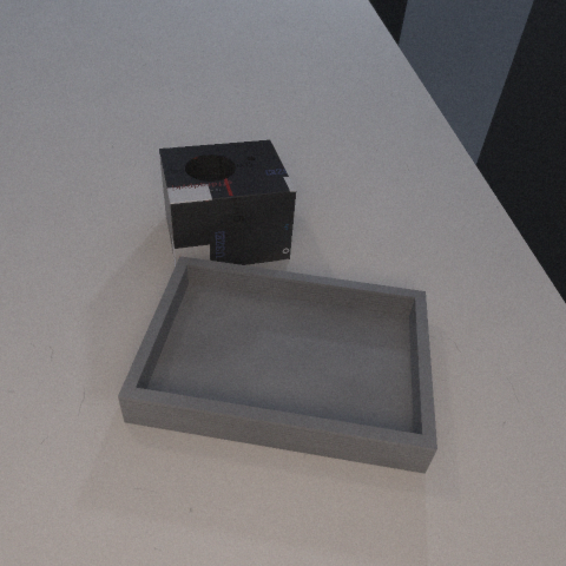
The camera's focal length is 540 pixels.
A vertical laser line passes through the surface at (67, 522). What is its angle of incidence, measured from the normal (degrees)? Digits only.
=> 0
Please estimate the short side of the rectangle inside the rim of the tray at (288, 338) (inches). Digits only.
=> 3
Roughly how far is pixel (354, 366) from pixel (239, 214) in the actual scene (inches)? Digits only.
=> 4
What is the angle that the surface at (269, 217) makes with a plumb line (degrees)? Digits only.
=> 0
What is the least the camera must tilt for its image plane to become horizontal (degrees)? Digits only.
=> 47
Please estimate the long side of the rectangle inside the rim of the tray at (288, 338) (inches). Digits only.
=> 5
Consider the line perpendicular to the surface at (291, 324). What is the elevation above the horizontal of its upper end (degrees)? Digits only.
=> 90
